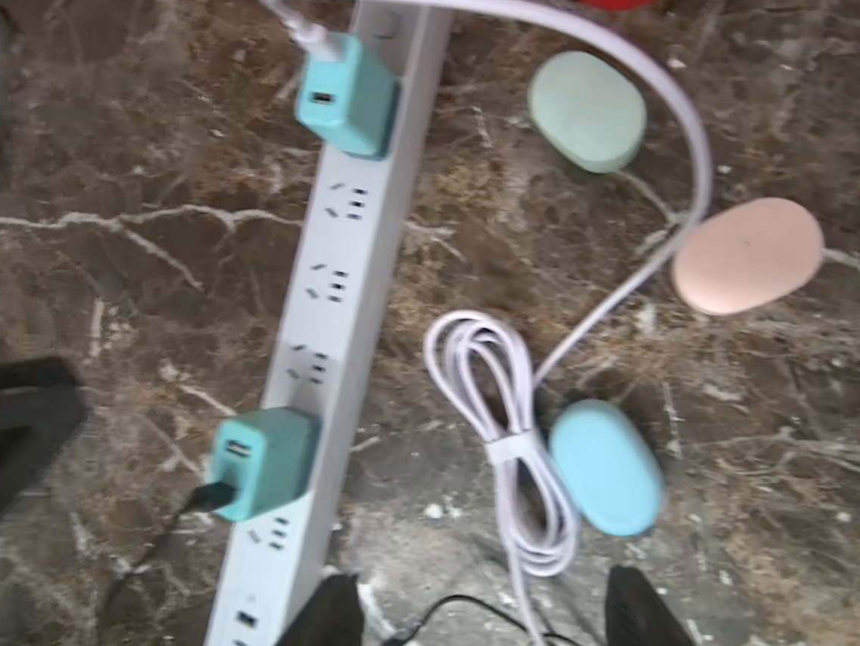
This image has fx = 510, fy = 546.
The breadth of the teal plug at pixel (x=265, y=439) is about 4.6 cm.
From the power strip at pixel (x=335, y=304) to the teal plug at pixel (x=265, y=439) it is 7.4 cm.
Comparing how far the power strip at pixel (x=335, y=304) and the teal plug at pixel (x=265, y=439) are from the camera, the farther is the power strip.
